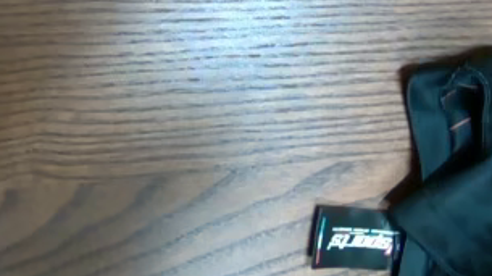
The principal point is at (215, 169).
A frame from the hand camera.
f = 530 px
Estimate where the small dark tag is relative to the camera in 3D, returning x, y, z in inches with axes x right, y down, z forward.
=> (2.7, 1.3, 9.7)
